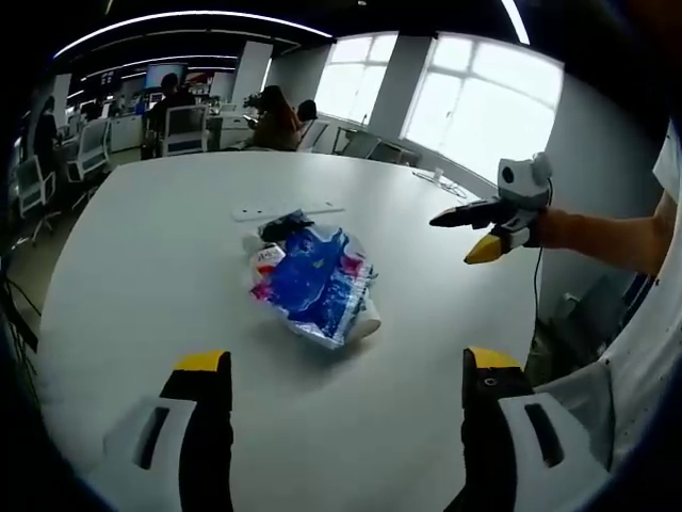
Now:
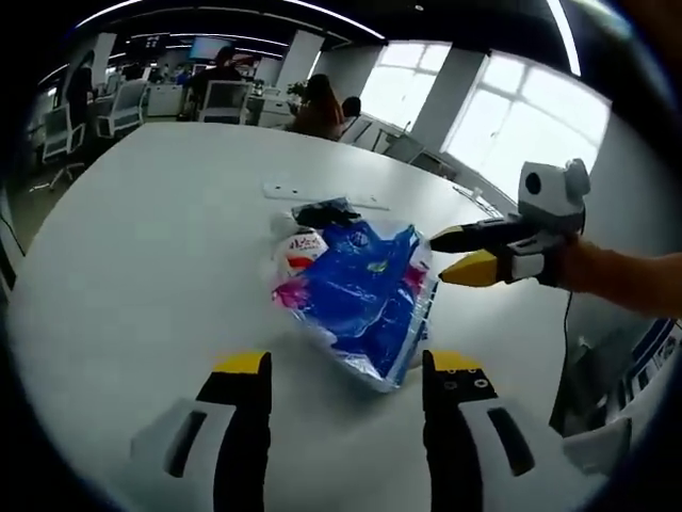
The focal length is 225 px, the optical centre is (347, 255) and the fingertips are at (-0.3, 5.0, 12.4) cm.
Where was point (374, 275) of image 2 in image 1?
[316, 270]
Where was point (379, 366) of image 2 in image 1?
[326, 331]
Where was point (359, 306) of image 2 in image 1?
[306, 292]
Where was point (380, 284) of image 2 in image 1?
[321, 275]
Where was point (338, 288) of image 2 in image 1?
[293, 283]
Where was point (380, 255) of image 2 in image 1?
[320, 254]
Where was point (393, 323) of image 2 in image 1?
[334, 301]
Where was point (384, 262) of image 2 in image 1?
[322, 260]
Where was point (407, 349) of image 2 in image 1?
[348, 318]
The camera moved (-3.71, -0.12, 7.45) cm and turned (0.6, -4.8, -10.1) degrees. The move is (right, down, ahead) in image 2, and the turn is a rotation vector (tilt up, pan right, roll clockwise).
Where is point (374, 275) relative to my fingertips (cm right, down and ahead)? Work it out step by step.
Same point in image 1: (316, 270)
Lens distortion: small
Corrected for the turn = (316, 270) rotated by (-0.6, 4.8, 10.1) degrees = (333, 268)
Disparity in x = 333 - 374 = -41 px
Pixels from centre = 333 - 347 = -14 px
Depth = (focal length * move right - pixels from centre * move ahead) / disparity = (225 * (-3.71) - (-14) * 7.45) / (-41) = (-834.75 - (-104.3)) / (-41) = -730.45 / (-41) = 17.8 cm
Right of the camera = (x - centre x) * depth / focal length = (374 - 347) * 17.8 / 225 = 2.1 cm
Down from the camera = (y - centre y) * depth / focal length = (275 - 255) * 17.8 / 225 = 1.6 cm
Offset = (right, down, depth) - fingertips = (2.1, 1.6, 17.8) - (-0.3, 5.0, 12.4) = (2.4, -3.4, 5.4) cm
If I closed now, would that point be between the fingertips? no
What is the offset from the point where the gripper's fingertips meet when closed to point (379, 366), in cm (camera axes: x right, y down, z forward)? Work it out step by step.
Same point in image 1: (326, 331)
Lens distortion: too large to triangulate
Depth by eye: about 13.6 cm
Right of the camera: about 2.2 cm
Down from the camera: about 7.4 cm
Offset = (right, down, depth) - fingertips = (2.2, 7.4, 13.6) - (-0.3, 5.0, 12.4) = (2.5, 2.4, 1.2) cm
If I closed now, would that point be between the fingertips? no
